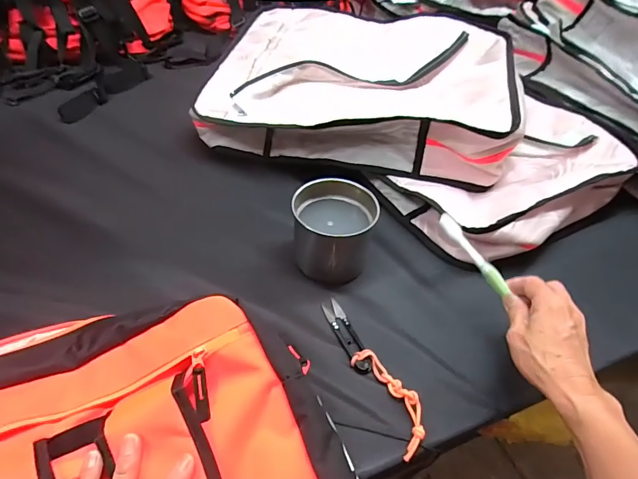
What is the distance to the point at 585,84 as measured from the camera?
0.713 metres

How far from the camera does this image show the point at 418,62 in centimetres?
71.2

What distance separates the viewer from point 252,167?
674mm

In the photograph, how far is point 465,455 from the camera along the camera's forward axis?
1086mm

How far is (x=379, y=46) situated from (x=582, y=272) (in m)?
0.500

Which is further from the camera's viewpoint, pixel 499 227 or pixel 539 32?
pixel 539 32

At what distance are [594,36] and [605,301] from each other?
51.8 centimetres

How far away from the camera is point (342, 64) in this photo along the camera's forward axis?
0.714 meters

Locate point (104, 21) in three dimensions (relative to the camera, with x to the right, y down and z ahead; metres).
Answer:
(-0.442, -0.450, 0.845)

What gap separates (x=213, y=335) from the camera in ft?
1.280

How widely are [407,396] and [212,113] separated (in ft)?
1.616

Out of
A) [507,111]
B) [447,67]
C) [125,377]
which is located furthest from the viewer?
[447,67]

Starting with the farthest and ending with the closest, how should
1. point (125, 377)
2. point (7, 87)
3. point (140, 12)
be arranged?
1. point (140, 12)
2. point (7, 87)
3. point (125, 377)

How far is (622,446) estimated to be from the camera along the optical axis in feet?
1.017

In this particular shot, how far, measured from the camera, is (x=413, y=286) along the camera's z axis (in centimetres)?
53.6

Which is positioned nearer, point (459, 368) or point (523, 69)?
point (459, 368)

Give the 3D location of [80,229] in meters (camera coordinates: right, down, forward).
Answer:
(-0.327, -0.013, 0.556)

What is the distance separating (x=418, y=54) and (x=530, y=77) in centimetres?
23.2

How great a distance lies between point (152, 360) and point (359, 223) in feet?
0.907

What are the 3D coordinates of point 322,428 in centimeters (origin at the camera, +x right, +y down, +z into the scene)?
(0.3, 17.1, 36.3)

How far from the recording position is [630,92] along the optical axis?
0.633 metres

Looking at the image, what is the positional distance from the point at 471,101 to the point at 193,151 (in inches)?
17.91
